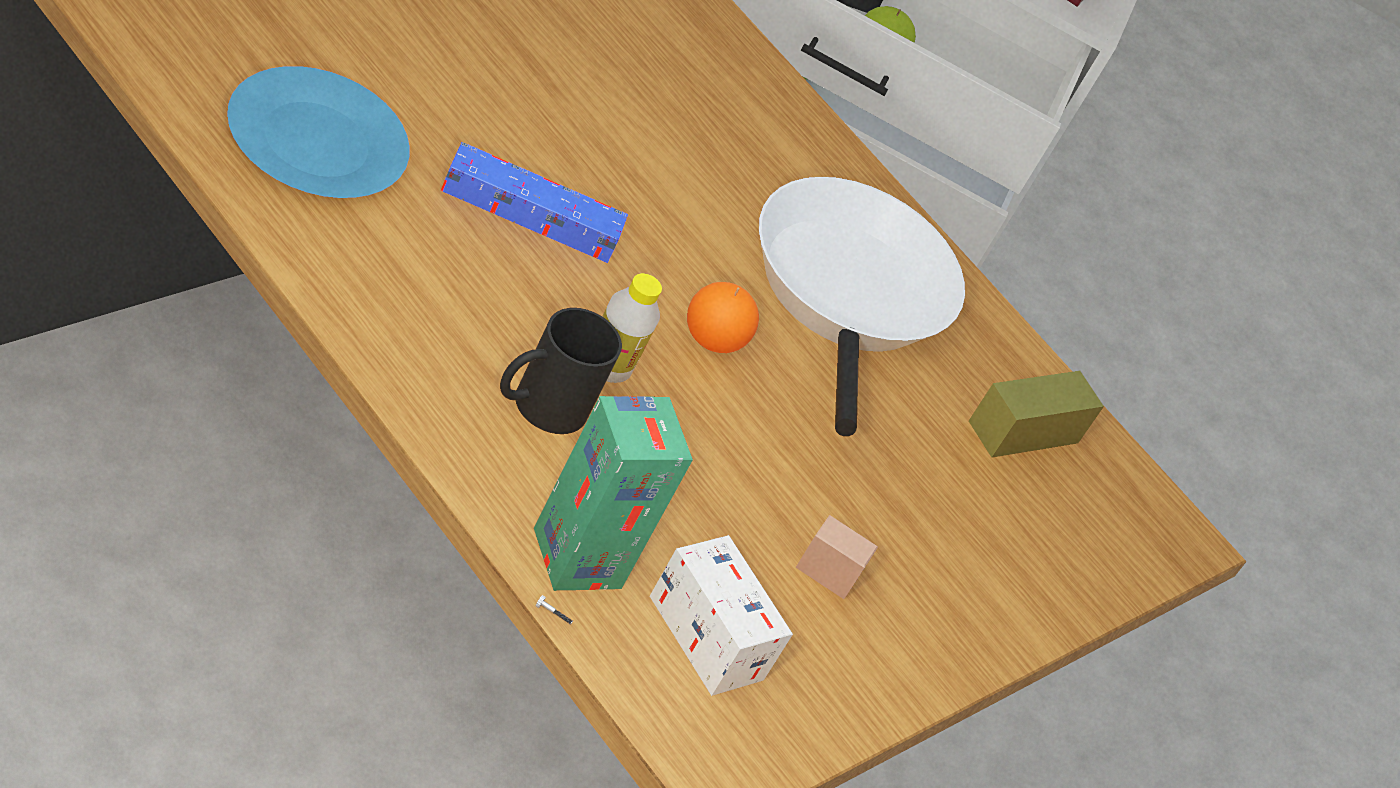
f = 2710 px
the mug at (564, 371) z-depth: 257 cm
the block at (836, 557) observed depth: 259 cm
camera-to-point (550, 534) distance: 250 cm
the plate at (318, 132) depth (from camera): 279 cm
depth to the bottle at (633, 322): 265 cm
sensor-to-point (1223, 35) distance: 526 cm
